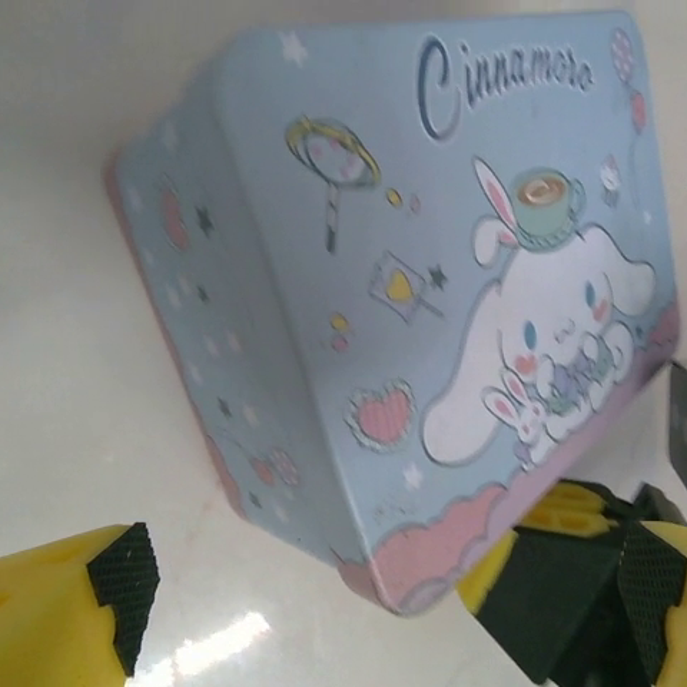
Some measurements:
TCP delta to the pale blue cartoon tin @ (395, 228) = Right: 0.002 m, up: 0.040 m, forward: 0.051 m.
